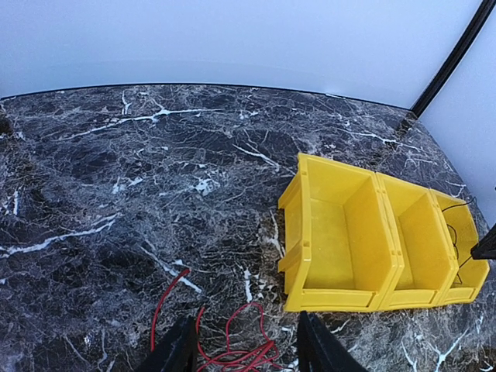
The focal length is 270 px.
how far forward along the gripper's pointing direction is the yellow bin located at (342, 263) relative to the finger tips 19.6 cm forward.
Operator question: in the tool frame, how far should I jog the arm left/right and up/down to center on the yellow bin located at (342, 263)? It's 13.0 cm right and 13.9 cm down.
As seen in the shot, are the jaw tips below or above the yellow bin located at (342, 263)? The jaw tips appear below the yellow bin located at (342, 263) in the shot.
